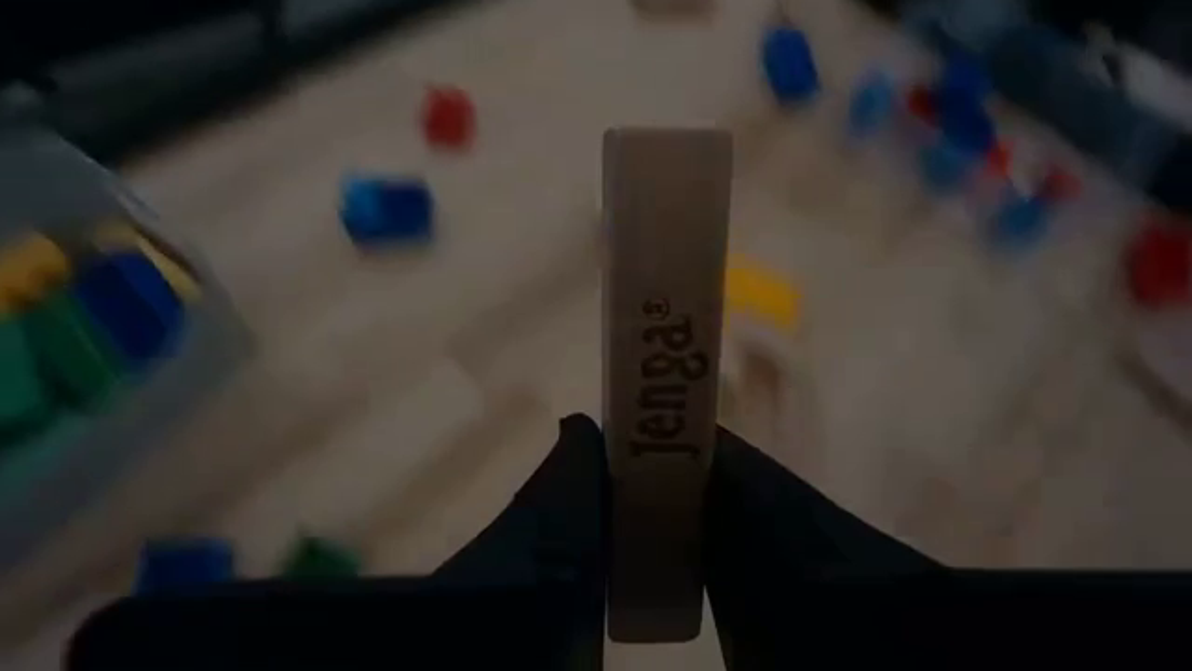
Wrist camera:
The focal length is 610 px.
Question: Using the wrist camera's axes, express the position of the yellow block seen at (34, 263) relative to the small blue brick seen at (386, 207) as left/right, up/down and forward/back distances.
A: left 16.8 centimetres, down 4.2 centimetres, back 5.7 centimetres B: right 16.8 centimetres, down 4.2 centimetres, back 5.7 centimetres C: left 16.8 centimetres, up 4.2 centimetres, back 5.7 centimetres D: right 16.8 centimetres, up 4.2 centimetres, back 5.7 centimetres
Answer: A

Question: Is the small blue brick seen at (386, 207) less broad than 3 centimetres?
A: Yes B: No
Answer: B

